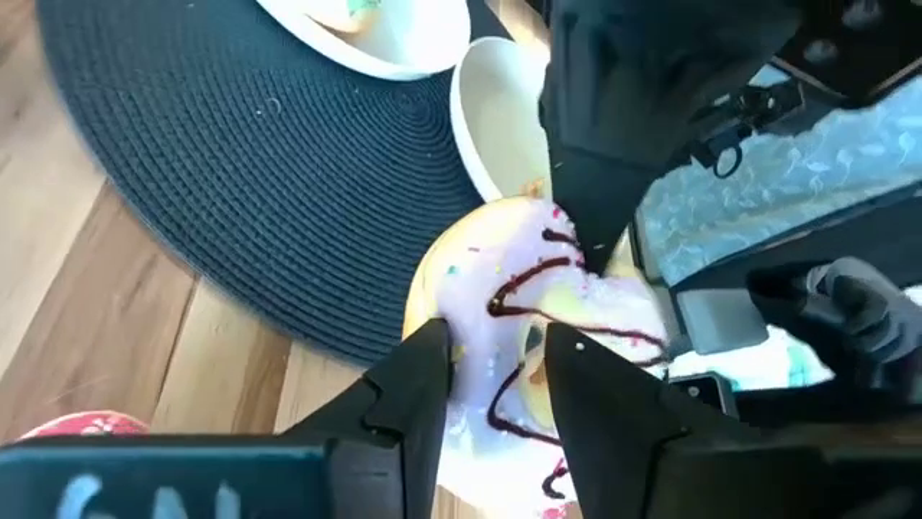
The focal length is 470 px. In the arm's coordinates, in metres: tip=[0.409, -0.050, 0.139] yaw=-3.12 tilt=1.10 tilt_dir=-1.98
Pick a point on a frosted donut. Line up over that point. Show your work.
Frosted donut: at (504, 281)
Where the gripper would land: (503, 347)
Gap right in the image: about -0.003 m
Gap up in the image: about 0.015 m
Image right, in the arm's axes = (cos(yaw), sin(yaw)) = (cos(-3.12), sin(-3.12)) = (-1.000, -0.022)
Image up, in the arm's axes = (-sin(yaw), cos(yaw)) = (0.022, -1.000)
Move = gap right * image right + gap up * image up = -0.003 * (-1.000, -0.022) + 0.015 * (0.022, -1.000) = (0.003, -0.015) m
Goal = tip + move = (0.409, -0.050) + (0.003, -0.015) = (0.412, -0.065) m
Distance to move = sqrt(0.003^2 + (-0.015)^2) = 0.015 m
Lined up before the move (within 0.02 m)? 0.015 < 0.02, so yes
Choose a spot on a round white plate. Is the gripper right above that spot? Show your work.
Round white plate: at (497, 81)
Where the gripper would land: (503, 347)
Gap right in the image: about 0.099 m
Gap up in the image: about 0.299 m
Image right, in the arm's axes = (cos(yaw), sin(yaw)) = (cos(-3.12), sin(-3.12)) = (-1.000, -0.022)
Image up, in the arm's axes = (-sin(yaw), cos(yaw)) = (0.022, -1.000)
Move = gap right * image right + gap up * image up = 0.099 * (-1.000, -0.022) + 0.299 * (0.022, -1.000) = (-0.092, -0.301) m
Goal = tip + move = (0.409, -0.050) + (-0.092, -0.301) = (0.317, -0.351) m
Distance to move = sqrt((-0.092)^2 + (-0.301)^2) = 0.315 m
Lined up (within 0.02 m)? 0.315 >= 0.02, so no
